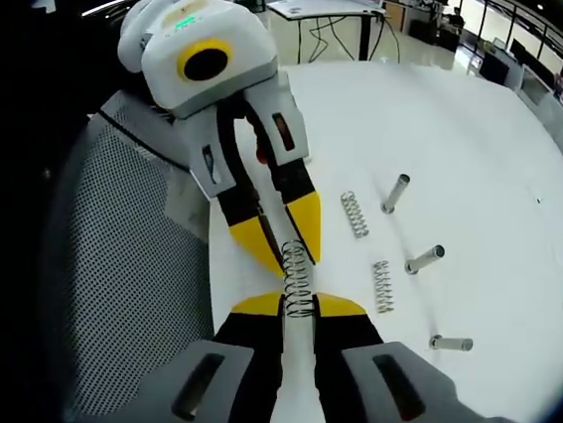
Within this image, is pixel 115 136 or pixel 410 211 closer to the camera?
pixel 115 136

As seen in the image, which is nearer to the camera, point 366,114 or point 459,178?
point 459,178

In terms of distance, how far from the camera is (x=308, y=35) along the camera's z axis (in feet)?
2.217

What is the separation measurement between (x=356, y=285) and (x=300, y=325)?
0.218 ft

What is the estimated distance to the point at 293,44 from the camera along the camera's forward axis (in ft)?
2.397

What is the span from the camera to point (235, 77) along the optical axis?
0.320 feet

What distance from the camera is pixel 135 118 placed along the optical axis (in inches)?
6.95

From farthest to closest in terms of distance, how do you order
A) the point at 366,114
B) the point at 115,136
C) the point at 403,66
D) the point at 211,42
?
the point at 403,66, the point at 366,114, the point at 115,136, the point at 211,42

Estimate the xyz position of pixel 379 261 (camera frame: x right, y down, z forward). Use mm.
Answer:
(99, 52, 193)

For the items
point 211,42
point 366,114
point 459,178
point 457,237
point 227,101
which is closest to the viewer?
point 211,42

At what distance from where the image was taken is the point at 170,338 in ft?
0.540

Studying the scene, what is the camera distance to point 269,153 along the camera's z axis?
136mm

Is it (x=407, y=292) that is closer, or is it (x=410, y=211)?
(x=407, y=292)

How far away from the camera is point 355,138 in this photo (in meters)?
0.279

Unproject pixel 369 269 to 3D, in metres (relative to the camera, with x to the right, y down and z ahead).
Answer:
(0.088, 0.059, 0.192)

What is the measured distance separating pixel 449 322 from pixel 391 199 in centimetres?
15.5

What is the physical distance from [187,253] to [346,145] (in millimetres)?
252

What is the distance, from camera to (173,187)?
236 millimetres

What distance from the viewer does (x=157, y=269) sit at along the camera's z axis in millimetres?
184

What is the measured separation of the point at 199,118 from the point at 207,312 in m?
0.212

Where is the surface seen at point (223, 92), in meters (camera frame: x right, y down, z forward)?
(-0.035, -0.071, 0.109)

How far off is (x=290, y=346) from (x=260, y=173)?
0.675 ft

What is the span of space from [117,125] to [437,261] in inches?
14.81
